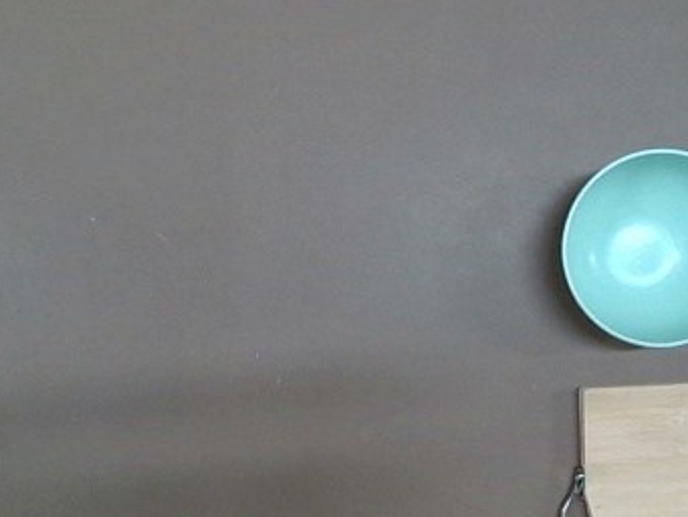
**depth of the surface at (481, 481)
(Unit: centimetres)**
57.1 centimetres

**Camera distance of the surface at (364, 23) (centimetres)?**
59.0 centimetres

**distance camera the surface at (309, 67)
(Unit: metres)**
0.592 metres

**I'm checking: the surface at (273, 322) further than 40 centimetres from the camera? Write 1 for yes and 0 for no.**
1

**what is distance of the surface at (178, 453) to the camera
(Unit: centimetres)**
59.0 centimetres

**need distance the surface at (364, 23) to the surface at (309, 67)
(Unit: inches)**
2.0 inches

